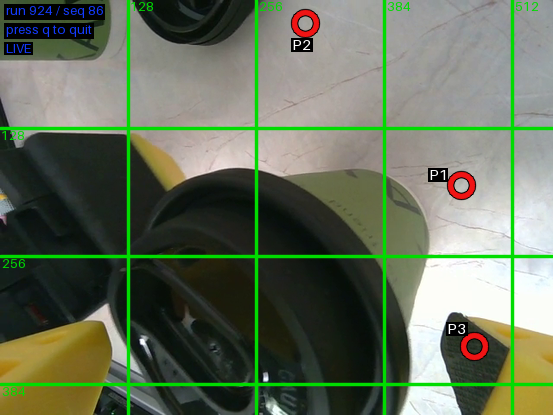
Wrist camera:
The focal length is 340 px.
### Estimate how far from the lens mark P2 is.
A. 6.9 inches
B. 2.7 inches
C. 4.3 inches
A. 6.9 inches

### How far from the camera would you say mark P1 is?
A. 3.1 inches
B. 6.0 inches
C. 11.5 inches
B. 6.0 inches

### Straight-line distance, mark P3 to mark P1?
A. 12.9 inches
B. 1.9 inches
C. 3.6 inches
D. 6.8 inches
C. 3.6 inches

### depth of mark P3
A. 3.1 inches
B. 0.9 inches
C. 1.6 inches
A. 3.1 inches

